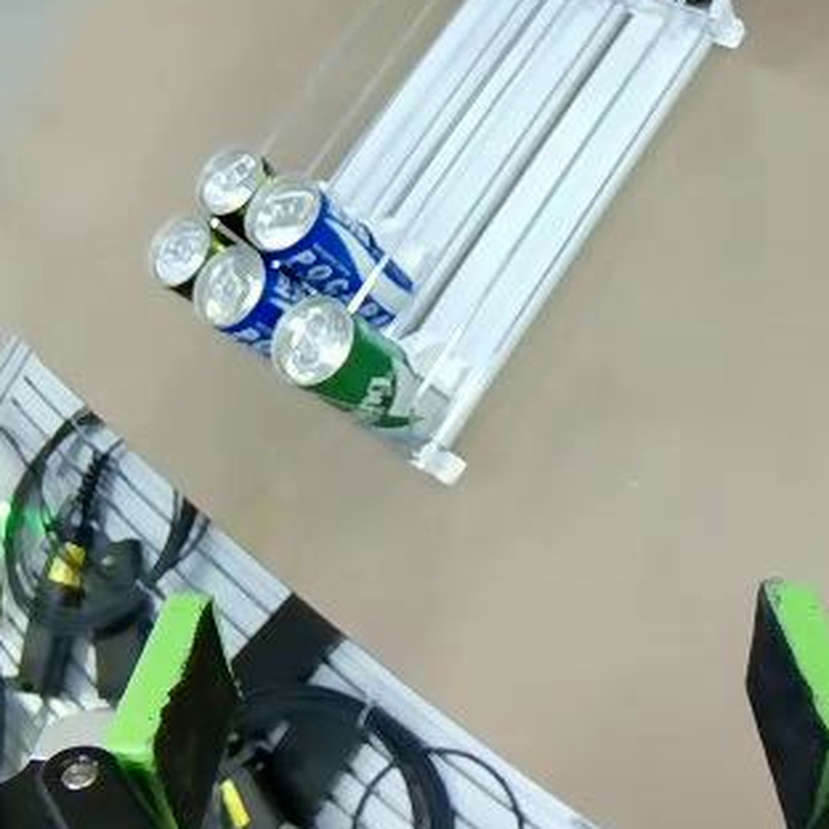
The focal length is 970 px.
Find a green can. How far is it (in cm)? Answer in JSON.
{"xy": [330, 349], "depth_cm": 51.3}
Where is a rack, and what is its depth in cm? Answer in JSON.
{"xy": [484, 174], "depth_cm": 68.7}
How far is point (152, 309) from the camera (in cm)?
76.6
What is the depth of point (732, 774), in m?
0.489
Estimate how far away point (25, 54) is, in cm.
254.0
